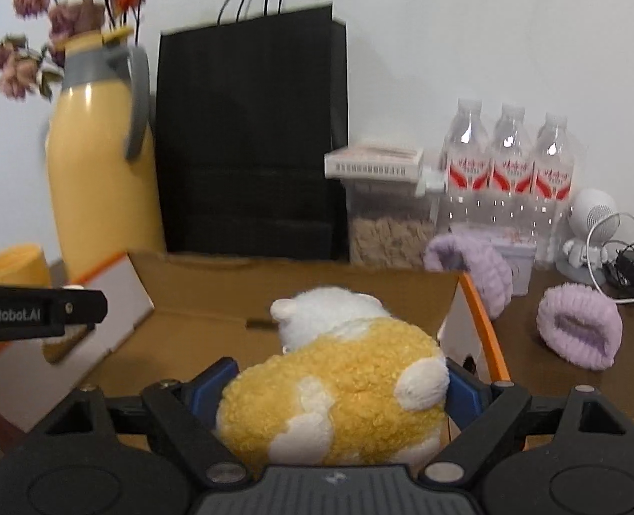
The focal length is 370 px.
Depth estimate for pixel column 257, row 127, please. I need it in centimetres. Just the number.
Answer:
43.5
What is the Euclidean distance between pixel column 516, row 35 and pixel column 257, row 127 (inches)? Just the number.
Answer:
15.1
